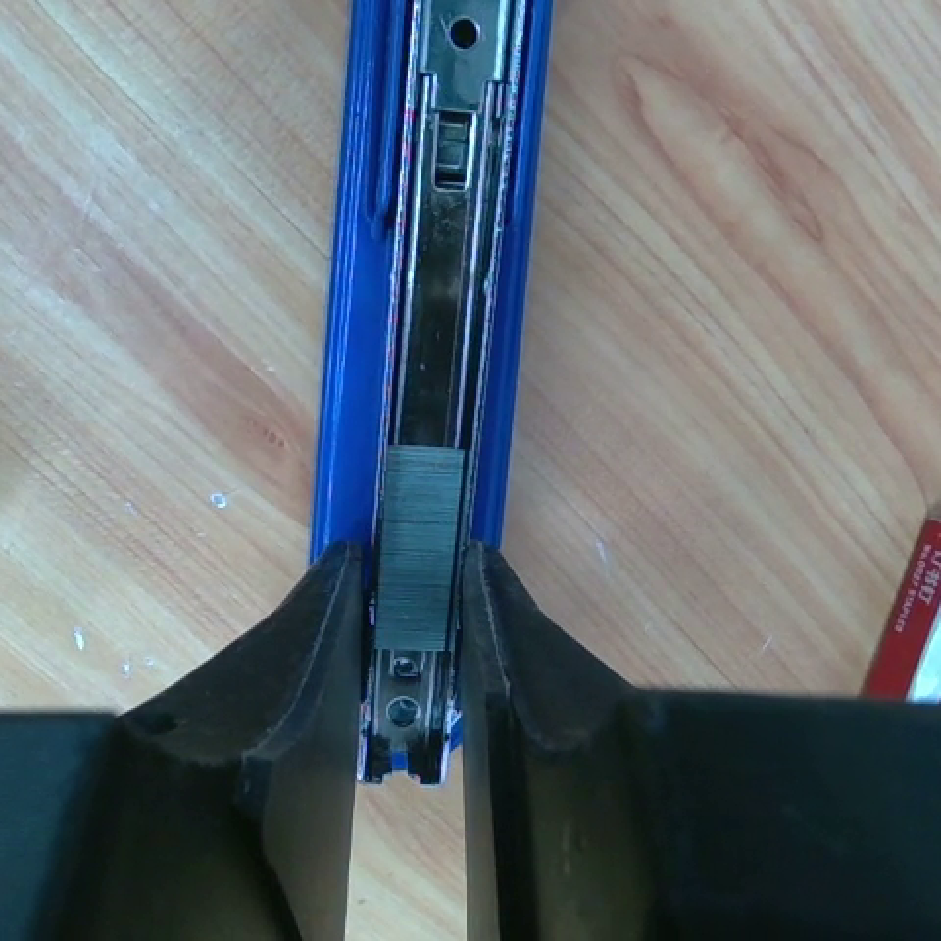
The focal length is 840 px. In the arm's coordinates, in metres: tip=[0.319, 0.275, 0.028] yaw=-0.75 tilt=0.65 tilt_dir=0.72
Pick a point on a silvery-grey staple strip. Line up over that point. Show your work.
Silvery-grey staple strip: at (424, 516)
Going straight down, the gripper lands at: (373, 567)
Gap right in the image ≈ 0.008 m
Gap up in the image ≈ 0.013 m
Image right, in the arm's axes = (cos(yaw), sin(yaw)) = (cos(-0.75), sin(-0.75)) = (0.732, -0.682)
Image up, in the arm's axes = (-sin(yaw), cos(yaw)) = (0.682, 0.732)
Move = gap right × image right + gap up × image up = 0.008 × (0.732, -0.682) + 0.013 × (0.682, 0.732) = (0.015, 0.004) m
New position = tip + move = (0.319, 0.275) + (0.015, 0.004) = (0.334, 0.279) m
Distance to move = √(0.015² + 0.004²) = 0.016 m
Lined up before the move (within 0.02 m)? 0.016 < 0.02, so yes
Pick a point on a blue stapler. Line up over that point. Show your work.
Blue stapler: at (447, 197)
Going straight down, the gripper lands at: (373, 567)
Gap right in the image ≈ 0.011 m
Gap up in the image ≈ 0.061 m
Image right, in the arm's axes = (cos(yaw), sin(yaw)) = (cos(-0.75), sin(-0.75)) = (0.732, -0.682)
Image up, in the arm's axes = (-sin(yaw), cos(yaw)) = (0.682, 0.732)
Move = gap right × image right + gap up × image up = 0.011 × (0.732, -0.682) + 0.061 × (0.682, 0.732) = (0.050, 0.037) m
New position = tip + move = (0.319, 0.275) + (0.050, 0.037) = (0.369, 0.312) m
Distance to move = √(0.050² + 0.037²) = 0.062 m
Lined up before the move (within 0.02 m)? 0.062 ≥ 0.02, so no
